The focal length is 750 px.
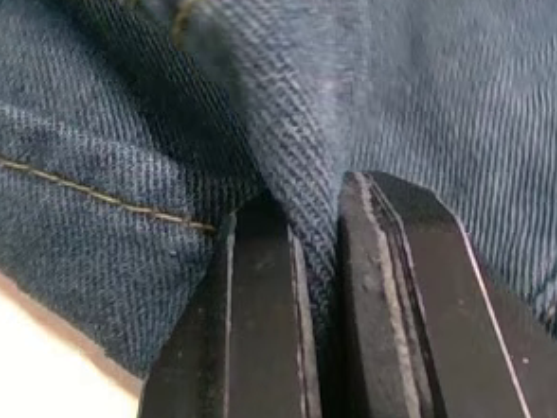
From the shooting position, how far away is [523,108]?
4.16 inches

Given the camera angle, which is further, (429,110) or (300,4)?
(429,110)

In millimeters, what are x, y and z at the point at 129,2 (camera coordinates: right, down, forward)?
(-19, -26, 89)

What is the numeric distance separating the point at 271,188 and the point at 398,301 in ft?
0.06

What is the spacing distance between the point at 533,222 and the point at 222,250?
49 mm

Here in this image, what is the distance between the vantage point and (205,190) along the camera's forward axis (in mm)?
94

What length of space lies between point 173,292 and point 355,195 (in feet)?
0.10

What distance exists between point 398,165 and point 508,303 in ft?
0.14

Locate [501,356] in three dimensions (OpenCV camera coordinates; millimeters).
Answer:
(19, 12, 62)

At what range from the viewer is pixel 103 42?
0.10 m

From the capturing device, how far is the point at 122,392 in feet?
0.33

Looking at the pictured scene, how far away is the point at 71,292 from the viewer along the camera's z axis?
4.02 inches

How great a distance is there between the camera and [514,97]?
0.11m

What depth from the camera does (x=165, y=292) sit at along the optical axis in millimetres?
97

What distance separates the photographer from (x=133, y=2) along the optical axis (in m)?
0.09

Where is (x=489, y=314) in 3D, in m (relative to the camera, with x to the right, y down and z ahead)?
(0.018, 0.009, 0.065)

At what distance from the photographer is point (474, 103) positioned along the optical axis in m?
0.11

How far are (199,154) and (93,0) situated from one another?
0.092 feet

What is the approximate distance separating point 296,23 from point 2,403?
6.6 cm

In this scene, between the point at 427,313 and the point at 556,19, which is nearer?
the point at 427,313

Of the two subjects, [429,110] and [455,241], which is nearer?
[455,241]
